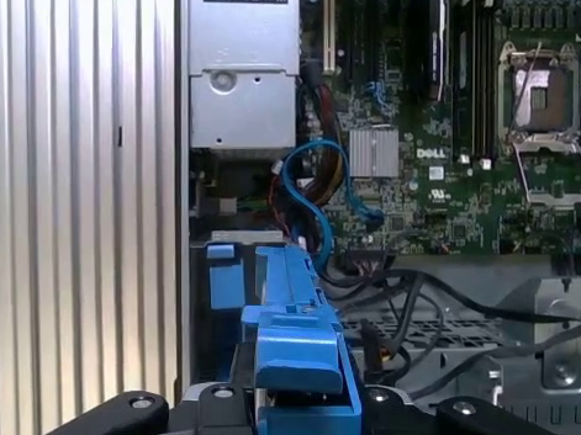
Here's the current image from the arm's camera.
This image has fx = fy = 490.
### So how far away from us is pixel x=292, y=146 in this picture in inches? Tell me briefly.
The range from the camera to pixel x=292, y=146 is 11.6 inches.

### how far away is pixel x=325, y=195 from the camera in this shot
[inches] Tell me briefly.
The range from the camera to pixel x=325, y=195 is 15.1 inches.

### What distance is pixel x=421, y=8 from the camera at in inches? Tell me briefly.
The image puts pixel x=421, y=8 at a depth of 15.6 inches.

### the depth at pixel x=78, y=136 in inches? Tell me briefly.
The image puts pixel x=78, y=136 at a depth of 17.2 inches.

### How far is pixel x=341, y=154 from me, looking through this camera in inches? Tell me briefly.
The range from the camera to pixel x=341, y=154 is 14.5 inches.

